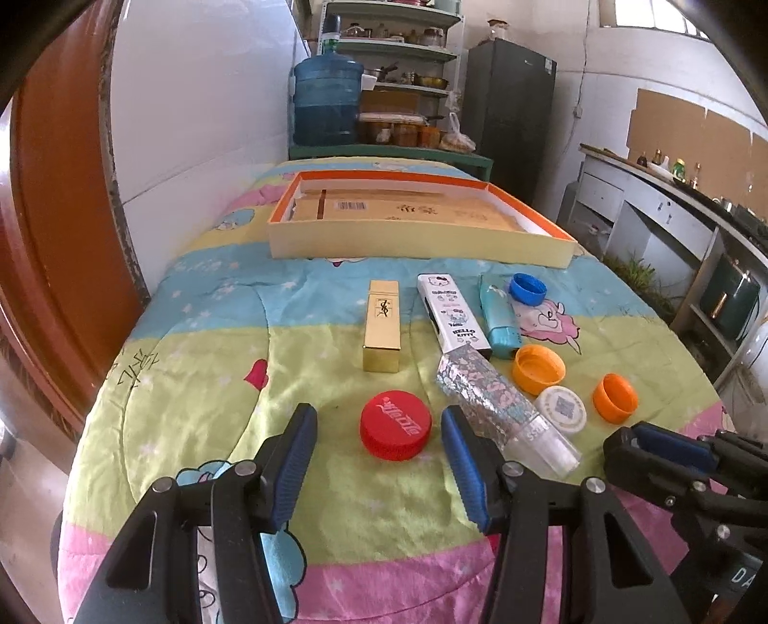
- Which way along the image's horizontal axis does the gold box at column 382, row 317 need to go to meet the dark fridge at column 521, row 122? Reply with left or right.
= right
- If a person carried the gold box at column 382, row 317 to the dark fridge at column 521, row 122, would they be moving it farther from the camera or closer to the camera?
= farther
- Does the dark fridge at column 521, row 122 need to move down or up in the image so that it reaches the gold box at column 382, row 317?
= down
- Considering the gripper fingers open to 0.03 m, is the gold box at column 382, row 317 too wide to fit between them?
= No
